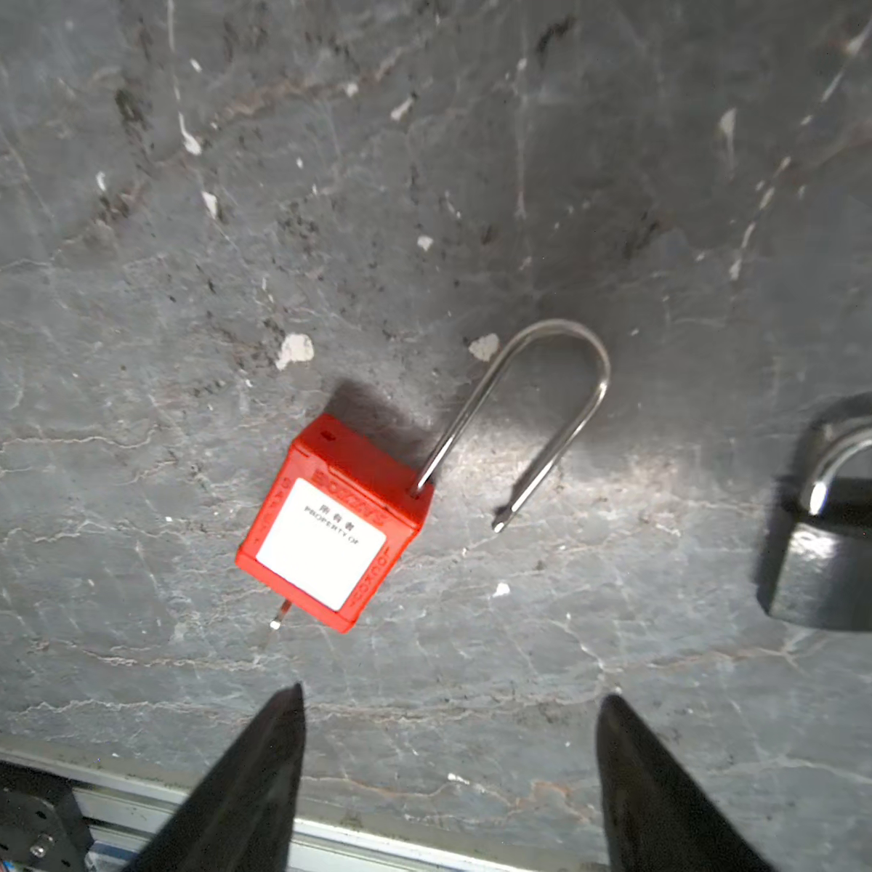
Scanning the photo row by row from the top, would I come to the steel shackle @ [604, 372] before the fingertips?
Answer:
yes
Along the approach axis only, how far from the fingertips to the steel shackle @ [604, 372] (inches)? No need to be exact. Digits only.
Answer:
2
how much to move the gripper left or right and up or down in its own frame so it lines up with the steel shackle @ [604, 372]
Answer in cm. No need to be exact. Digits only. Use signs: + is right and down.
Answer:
[4, -5]
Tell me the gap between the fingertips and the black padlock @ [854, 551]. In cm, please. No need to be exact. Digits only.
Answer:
10
